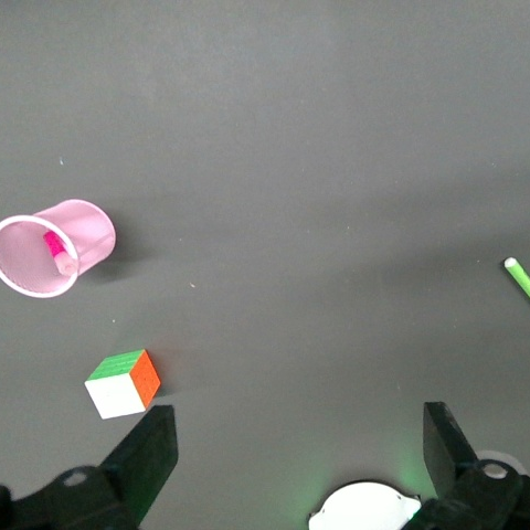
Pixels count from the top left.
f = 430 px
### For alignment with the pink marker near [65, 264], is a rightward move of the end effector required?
no

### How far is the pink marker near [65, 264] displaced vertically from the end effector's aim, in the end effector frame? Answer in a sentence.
Moving 44 millimetres up aligns it.

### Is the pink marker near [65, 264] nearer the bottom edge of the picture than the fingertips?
No.

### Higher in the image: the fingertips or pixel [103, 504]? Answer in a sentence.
In the image, the fingertips appear higher than pixel [103, 504].

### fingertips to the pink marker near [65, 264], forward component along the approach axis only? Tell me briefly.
Around 271 millimetres to go.

